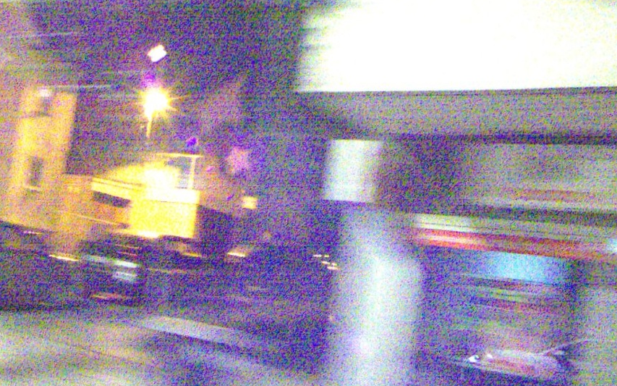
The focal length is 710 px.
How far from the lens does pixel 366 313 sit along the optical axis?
759cm

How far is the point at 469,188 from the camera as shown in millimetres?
7413

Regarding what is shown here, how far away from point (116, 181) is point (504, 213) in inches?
932

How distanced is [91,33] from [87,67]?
16 centimetres

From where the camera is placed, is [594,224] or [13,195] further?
[13,195]

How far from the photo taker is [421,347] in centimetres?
840

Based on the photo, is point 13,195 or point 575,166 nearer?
point 575,166

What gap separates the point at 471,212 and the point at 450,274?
8.68 ft

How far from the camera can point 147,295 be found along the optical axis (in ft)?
46.9

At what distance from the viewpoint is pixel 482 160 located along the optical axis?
7242mm

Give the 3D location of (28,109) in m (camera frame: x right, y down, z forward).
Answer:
(-8.71, -2.48, 22.04)

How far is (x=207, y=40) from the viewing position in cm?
300

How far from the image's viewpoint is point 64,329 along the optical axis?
285cm

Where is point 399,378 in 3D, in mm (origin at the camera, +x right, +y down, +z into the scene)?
(944, 1860, 7376)

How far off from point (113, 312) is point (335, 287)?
17.5 ft

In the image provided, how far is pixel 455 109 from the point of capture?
6654 mm

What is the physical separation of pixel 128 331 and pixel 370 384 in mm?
4825

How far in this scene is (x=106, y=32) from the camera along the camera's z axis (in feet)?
10.2

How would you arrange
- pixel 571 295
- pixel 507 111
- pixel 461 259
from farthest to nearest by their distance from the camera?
pixel 571 295 > pixel 461 259 > pixel 507 111

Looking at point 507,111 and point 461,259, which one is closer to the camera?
point 507,111

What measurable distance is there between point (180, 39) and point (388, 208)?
481 centimetres

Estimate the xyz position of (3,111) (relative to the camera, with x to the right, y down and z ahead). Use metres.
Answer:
(-9.04, -2.29, 20.90)

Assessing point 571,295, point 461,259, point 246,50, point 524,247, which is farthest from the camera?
point 571,295
